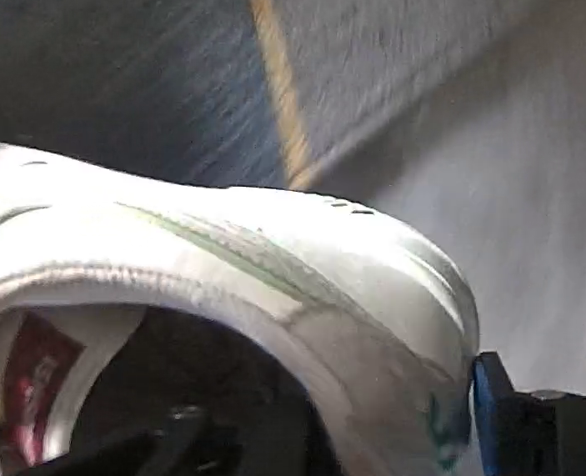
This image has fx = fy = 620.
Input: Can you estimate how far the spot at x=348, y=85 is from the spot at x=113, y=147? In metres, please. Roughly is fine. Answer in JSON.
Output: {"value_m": 0.10}
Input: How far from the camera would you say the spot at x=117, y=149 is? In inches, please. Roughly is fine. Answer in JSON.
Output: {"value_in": 10}
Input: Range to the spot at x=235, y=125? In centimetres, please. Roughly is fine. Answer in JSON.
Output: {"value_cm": 26}
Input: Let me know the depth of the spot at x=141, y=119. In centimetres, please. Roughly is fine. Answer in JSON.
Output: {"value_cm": 26}
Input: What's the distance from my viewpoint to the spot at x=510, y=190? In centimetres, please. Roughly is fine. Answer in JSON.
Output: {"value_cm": 27}
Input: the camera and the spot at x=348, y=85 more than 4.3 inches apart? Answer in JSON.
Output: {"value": true}
